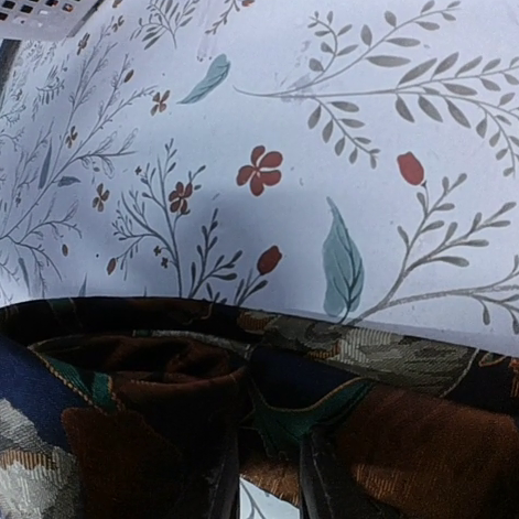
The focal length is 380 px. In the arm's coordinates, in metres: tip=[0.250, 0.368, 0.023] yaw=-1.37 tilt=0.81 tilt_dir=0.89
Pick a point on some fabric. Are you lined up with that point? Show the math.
Fabric: at (116, 395)
Going straight down, the gripper lands at: (291, 432)
Gap right in the image ~ -0.004 m
Gap up in the image ~ 0.021 m
Image right, in the arm's axes = (cos(yaw), sin(yaw)) = (cos(-1.37), sin(-1.37)) = (0.199, -0.980)
Image up, in the arm's axes = (-sin(yaw), cos(yaw)) = (0.980, 0.199)
Move = gap right * image right + gap up * image up = -0.004 * (0.199, -0.980) + 0.021 * (0.980, 0.199) = (0.020, 0.008) m
Goal = tip + move = (0.250, 0.368) + (0.020, 0.008) = (0.270, 0.376) m
Length of the move = sqrt(0.020**2 + 0.008**2) = 0.022 m
Lined up (within 0.02 m)? 0.022 >= 0.02, so no
